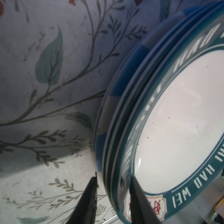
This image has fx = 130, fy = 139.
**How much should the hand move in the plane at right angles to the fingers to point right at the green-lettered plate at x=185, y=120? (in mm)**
70 mm to the right, then 28 mm up

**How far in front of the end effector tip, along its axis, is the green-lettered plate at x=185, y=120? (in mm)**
41 mm

